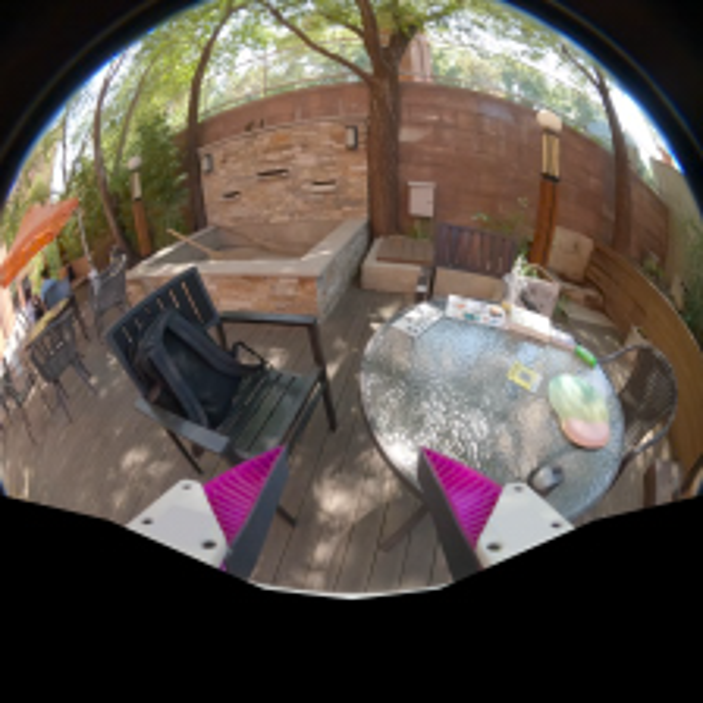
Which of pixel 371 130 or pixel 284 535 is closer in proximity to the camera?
pixel 284 535

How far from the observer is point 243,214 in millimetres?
3518

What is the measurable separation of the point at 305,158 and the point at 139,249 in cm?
301.1

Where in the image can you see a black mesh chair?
[644, 397]

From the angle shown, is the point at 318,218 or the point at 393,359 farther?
the point at 318,218

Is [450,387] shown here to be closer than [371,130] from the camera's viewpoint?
Yes

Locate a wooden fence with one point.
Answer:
(644,299)

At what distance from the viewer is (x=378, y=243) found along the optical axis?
2.978 meters

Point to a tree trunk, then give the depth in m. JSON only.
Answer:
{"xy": [384, 142], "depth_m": 2.476}

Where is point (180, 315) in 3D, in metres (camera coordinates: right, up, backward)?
(-0.661, 0.136, -0.904)

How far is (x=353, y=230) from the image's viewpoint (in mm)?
2732

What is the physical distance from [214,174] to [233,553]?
459.9cm

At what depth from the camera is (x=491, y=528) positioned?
0.070 m

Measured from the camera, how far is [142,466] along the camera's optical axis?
3.635 feet

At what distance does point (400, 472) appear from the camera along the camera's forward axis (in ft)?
1.458

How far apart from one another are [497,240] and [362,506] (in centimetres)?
155.4

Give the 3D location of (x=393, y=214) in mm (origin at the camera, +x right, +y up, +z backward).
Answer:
(541, 1751, -3219)

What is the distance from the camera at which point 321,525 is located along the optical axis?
978 mm

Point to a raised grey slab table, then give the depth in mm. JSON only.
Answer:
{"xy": [258, 252], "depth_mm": 3492}

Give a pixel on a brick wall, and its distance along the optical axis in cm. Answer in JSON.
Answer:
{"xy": [299, 158], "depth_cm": 285.9}

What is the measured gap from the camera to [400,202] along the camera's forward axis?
3202mm

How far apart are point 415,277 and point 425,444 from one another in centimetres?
224.5

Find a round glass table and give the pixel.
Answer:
(456, 393)
